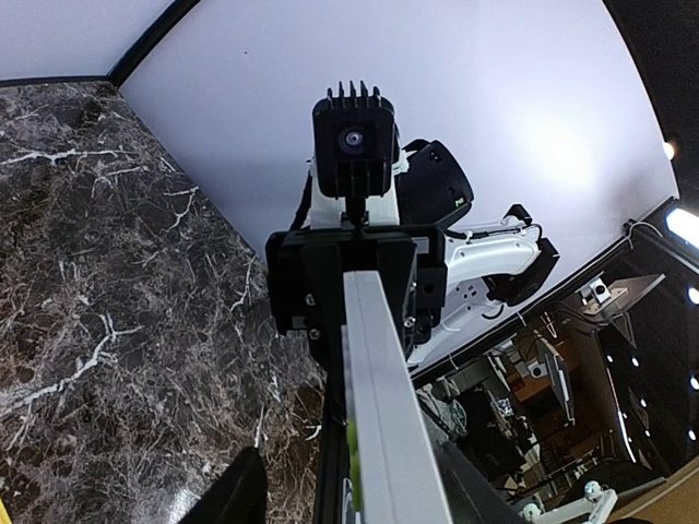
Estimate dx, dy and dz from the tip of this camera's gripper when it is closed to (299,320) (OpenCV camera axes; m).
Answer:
(-0.026, -0.021, 0.122)

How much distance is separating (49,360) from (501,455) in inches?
149.80

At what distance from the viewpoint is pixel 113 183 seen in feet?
1.51

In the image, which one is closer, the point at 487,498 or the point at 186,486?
the point at 487,498

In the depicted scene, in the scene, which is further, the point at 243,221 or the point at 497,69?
the point at 243,221

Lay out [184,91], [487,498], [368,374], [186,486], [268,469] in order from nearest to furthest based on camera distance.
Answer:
[487,498]
[368,374]
[186,486]
[268,469]
[184,91]

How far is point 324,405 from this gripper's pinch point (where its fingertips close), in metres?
0.54

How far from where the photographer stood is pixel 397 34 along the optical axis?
2.023 feet

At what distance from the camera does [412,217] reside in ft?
0.88

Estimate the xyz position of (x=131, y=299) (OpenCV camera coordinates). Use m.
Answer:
(-0.243, 0.042, 0.390)

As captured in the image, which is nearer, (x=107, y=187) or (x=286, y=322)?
(x=286, y=322)

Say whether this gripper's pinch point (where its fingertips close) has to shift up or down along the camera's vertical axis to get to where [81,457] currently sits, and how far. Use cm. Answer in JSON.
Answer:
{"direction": "down", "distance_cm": 10.8}

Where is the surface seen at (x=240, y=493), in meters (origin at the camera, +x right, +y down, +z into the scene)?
(-0.023, 0.052, 0.072)

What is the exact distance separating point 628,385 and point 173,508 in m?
5.29

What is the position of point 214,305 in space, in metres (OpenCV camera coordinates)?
(-0.182, 0.061, 0.520)

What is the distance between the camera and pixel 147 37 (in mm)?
598

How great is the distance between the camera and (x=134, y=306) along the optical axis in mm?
387

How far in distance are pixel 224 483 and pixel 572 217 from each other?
88.4 cm

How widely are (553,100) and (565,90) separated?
0.04 meters

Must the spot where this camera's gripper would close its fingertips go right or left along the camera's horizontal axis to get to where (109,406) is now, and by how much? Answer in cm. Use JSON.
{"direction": "left", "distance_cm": 21.8}

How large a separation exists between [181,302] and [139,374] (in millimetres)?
138

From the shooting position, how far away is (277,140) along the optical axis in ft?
2.33

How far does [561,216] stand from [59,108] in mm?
987

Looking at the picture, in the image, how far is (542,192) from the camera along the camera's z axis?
72.4 centimetres

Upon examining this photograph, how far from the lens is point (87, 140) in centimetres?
45.2

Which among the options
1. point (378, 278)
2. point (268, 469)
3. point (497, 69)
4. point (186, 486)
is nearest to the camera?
point (378, 278)

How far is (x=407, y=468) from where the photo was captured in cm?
6.1
